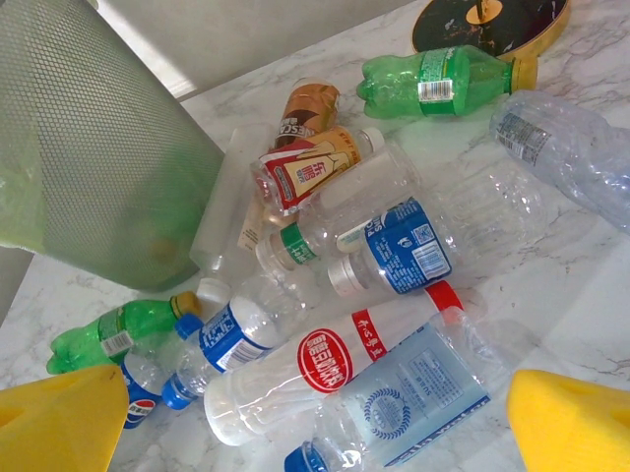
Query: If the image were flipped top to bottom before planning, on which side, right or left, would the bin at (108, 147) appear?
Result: Left
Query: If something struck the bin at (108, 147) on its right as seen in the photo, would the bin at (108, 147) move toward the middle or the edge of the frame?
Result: The edge
